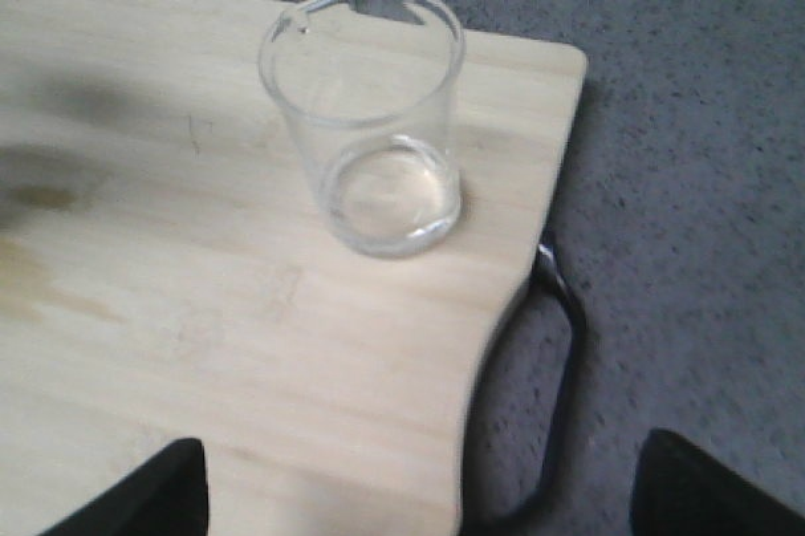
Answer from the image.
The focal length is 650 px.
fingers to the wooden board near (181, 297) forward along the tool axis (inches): 3.4
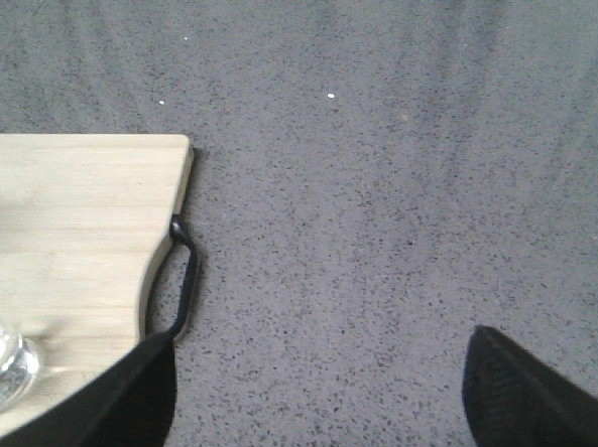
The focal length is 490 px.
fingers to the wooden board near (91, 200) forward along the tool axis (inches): 9.3
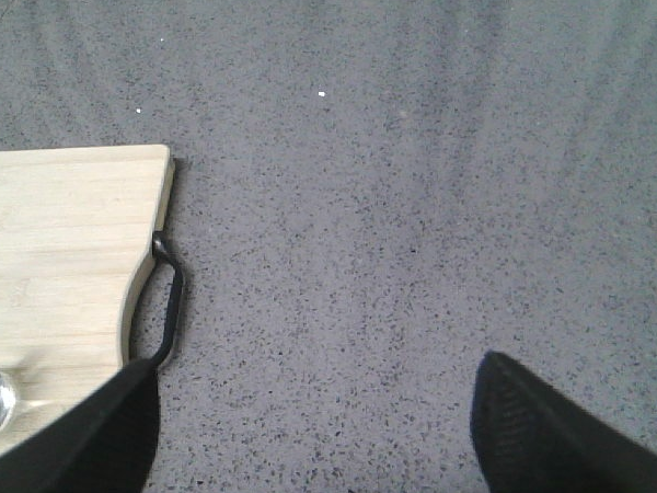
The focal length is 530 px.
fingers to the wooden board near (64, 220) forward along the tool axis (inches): 9.3
